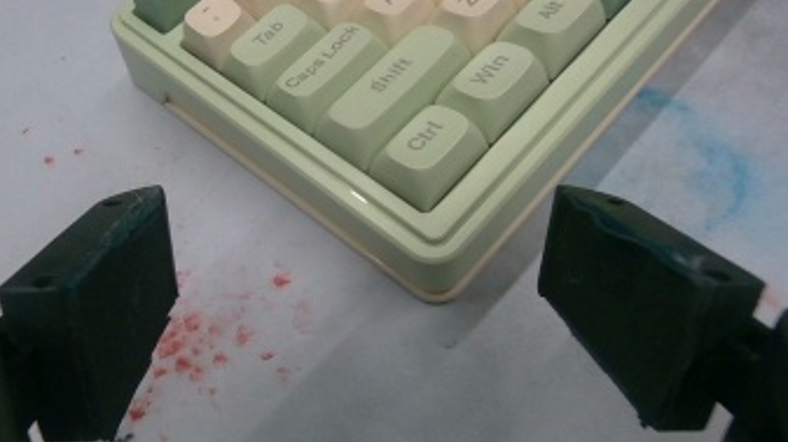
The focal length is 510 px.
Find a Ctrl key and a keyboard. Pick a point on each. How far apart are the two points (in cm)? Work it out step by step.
Ctrl key: pixel (436, 148), depth ≈ 11.1 cm
Keyboard: pixel (410, 92), depth ≈ 12.0 cm
Gap across the image ≈ 1.6 cm
Depth gap = 12.0 - 11.1 = 0.9 cm
Total distance = sqrt(gap across the image^2 + depth gap^2) = sqrt(1.6^2 + 0.9^2) = 1.8 cm
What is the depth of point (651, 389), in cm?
7.6
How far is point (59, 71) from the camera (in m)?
0.211
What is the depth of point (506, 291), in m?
0.123
